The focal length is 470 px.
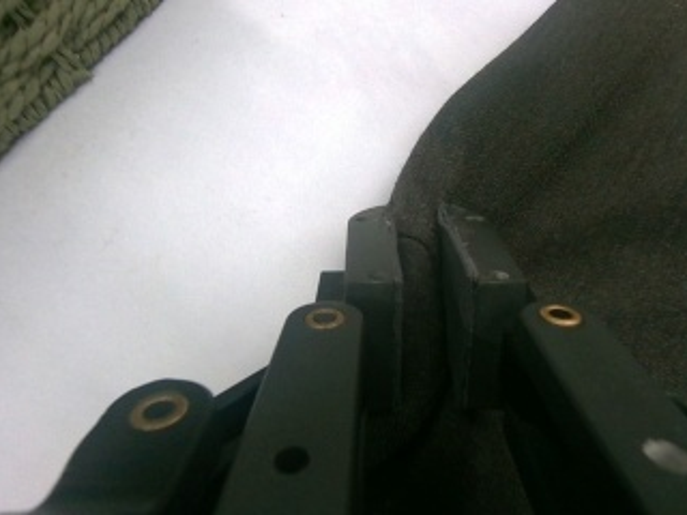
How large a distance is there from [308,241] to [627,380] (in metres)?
0.085

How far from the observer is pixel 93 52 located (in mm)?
153

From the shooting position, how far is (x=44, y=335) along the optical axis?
0.129 m

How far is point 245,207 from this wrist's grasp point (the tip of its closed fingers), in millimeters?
54

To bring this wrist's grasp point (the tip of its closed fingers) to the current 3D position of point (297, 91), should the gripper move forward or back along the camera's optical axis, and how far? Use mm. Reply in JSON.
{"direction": "forward", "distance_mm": 32}

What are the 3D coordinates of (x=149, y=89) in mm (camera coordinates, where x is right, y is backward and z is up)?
(-61, -151, 53)

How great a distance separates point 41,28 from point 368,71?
0.092m

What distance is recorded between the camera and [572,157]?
0.360ft

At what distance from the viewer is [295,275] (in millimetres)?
123

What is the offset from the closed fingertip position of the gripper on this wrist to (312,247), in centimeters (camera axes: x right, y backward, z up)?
(-2.6, -1.4, 0.9)

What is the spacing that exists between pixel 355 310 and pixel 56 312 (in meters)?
0.095

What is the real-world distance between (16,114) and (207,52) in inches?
2.28

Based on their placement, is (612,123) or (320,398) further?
(612,123)

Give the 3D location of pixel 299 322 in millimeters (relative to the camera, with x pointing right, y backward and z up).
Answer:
(-7, -75, -10)

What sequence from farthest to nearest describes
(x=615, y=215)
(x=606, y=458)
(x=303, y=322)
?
(x=615, y=215), (x=303, y=322), (x=606, y=458)

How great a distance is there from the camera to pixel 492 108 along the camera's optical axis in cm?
10.6

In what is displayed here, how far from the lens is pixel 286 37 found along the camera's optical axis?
15.1 cm

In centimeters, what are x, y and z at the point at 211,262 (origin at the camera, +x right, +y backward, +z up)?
(-3.5, -12.8, -0.1)

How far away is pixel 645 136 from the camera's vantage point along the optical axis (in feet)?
0.355

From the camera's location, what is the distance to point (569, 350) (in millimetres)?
64

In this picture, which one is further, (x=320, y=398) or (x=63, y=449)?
(x=63, y=449)

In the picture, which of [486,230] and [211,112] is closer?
[486,230]

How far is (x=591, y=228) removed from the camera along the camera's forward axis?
102 millimetres

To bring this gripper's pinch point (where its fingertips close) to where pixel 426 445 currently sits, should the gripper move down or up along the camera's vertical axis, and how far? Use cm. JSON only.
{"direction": "down", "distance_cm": 3.1}

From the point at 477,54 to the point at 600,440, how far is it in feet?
0.396

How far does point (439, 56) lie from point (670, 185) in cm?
7.5

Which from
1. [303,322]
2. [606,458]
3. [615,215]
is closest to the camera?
[606,458]
